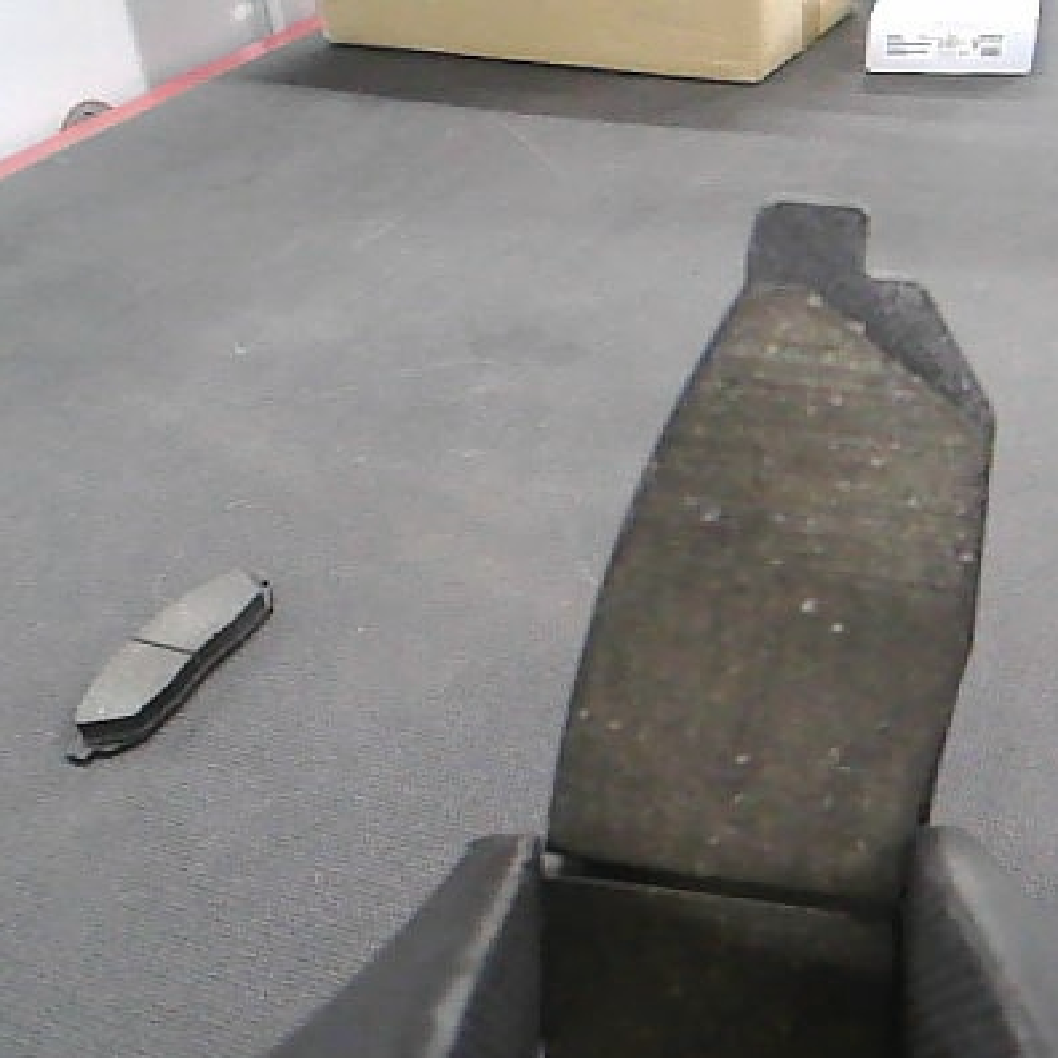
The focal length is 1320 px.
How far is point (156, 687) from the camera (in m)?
0.52
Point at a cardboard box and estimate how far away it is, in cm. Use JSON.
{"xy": [663, 38], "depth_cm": 114.3}
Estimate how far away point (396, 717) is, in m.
0.52
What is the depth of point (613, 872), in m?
0.12
